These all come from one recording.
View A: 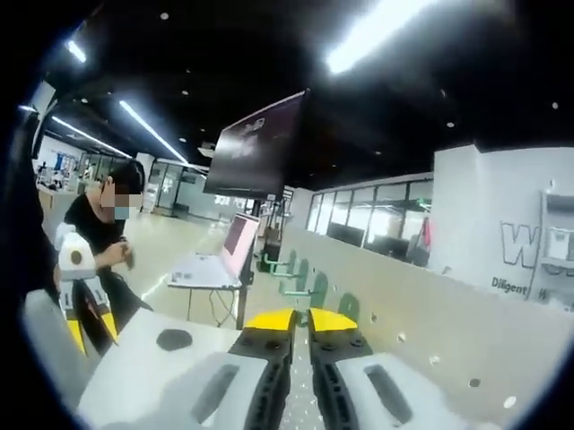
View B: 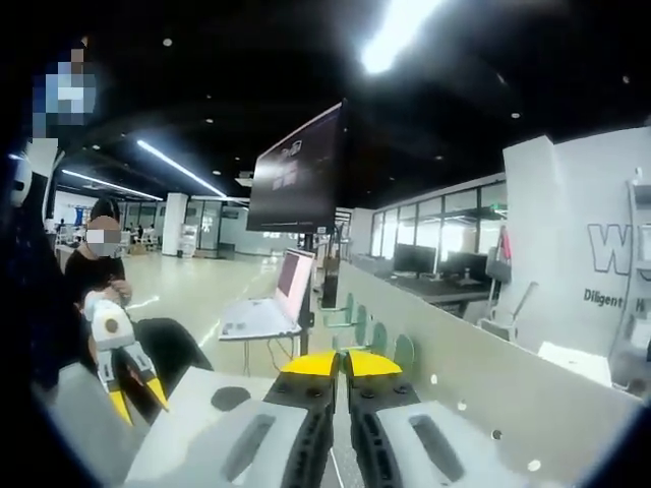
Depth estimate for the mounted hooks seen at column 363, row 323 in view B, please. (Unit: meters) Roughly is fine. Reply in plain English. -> The range from the camera to the mounted hooks seen at column 363, row 323 in view B is 0.2m.
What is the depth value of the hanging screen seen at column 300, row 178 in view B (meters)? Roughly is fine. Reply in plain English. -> The estimated depth of the hanging screen seen at column 300, row 178 in view B from the camera is 0.6m.
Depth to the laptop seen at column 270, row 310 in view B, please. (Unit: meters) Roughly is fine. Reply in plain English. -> The distance between the lens and the laptop seen at column 270, row 310 in view B is 0.8m.
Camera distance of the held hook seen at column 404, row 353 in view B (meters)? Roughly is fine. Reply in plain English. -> In camera coordinates, the held hook seen at column 404, row 353 in view B has a depth of 0.1m.
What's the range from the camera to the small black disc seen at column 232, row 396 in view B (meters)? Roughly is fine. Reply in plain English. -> The image puts the small black disc seen at column 232, row 396 in view B at a depth of 0.4m.
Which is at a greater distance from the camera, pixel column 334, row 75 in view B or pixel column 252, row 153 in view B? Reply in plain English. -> Looking at pixel column 334, row 75 in view B and pixel column 252, row 153 in view B, the one further back is pixel column 252, row 153 in view B.
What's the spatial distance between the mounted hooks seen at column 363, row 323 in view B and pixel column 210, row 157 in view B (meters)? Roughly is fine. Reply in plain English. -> The vector from the mounted hooks seen at column 363, row 323 in view B to pixel column 210, row 157 in view B has a length of 4.4m.
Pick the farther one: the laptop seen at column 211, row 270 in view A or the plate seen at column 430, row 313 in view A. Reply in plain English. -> Depth comparison of the laptop seen at column 211, row 270 in view A and the plate seen at column 430, row 313 in view A: the farther is the laptop.
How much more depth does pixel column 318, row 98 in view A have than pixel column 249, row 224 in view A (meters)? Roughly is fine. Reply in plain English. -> Pixel column 318, row 98 in view A is farther from the camera than pixel column 249, row 224 in view A by 1.4m.
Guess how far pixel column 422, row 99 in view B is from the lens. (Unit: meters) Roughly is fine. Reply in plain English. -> The distance from the camera to pixel column 422, row 99 in view B is 1.7m.
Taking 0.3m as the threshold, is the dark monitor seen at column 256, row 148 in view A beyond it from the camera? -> Yes
